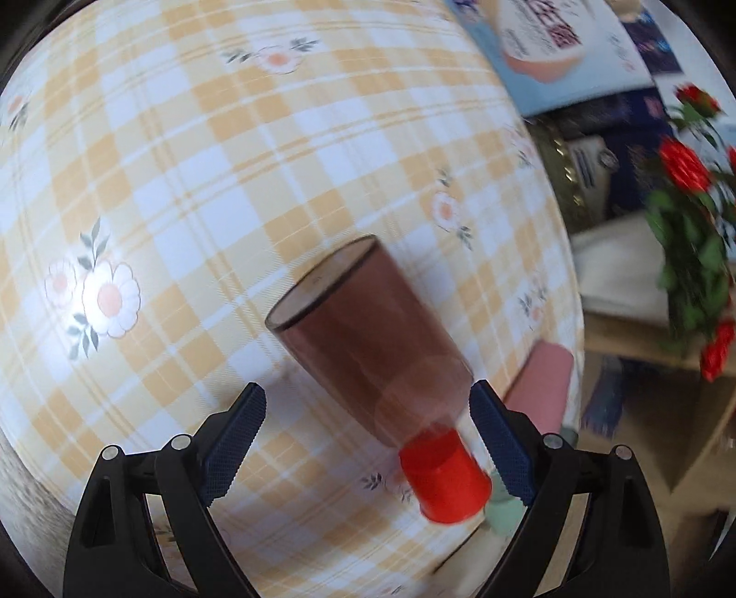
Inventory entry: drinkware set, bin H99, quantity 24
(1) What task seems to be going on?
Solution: The gripper seems to be about to pick up or move a cup.
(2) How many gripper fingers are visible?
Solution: Two
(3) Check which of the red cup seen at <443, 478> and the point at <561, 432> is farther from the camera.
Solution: the point at <561, 432>
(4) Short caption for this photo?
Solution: Gripper reaching toward cups on a checkered tablecloth
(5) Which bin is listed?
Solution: H99
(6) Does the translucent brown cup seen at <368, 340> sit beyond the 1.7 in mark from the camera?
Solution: yes
